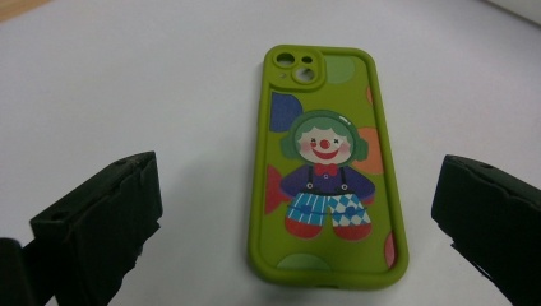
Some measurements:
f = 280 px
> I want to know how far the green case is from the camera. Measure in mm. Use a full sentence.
Seen from the camera, the green case lies at a depth of 133 mm.
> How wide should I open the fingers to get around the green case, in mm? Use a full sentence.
The green case measures 75 mm across.
